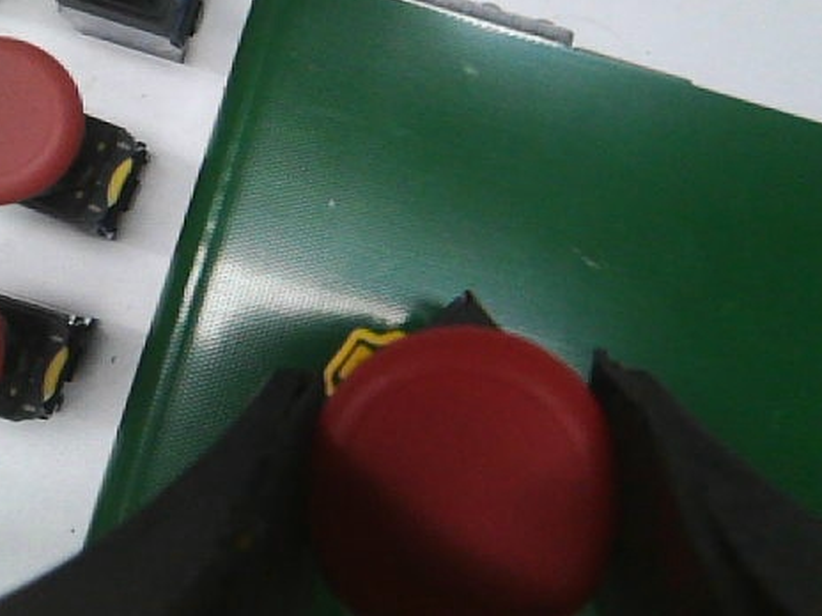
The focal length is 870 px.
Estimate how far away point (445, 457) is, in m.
0.104
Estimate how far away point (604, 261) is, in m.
0.212
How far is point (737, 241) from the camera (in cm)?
21.7
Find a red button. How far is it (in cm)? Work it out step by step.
Pixel: (463, 468)
Edges: (312, 493), (612, 493)
Span in the image = 612 - 312 = 300 px
True span ≈ 3.7 cm
Depth = focal length * true span / span in the image = 870 * 3.7 / 300 = 10.7 cm
